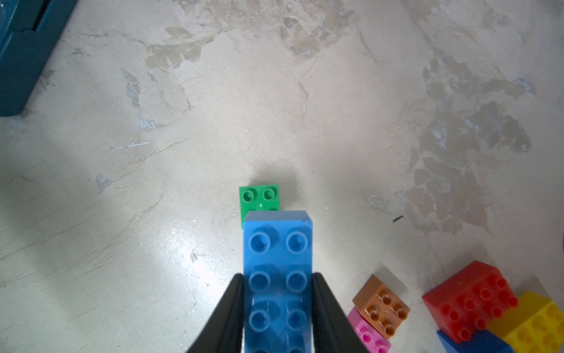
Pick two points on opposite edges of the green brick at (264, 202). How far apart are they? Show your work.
Real size ~ 3.4 cm
Edges: (240, 204), (279, 201)
Apparent size = sqrt((279 - 240)**2 + (204 - 201)**2) = 39 px
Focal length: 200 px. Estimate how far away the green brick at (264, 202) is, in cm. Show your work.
Distance = focal length * real size / apparent size = 200 * 3.4 / 39 = 17.4 cm
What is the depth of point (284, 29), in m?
0.211
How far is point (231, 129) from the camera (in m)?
0.203
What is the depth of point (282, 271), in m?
0.090
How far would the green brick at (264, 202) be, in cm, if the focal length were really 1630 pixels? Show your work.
Distance = focal length * real size / apparent size = 1630 * 3.4 / 39 = 142.1 cm
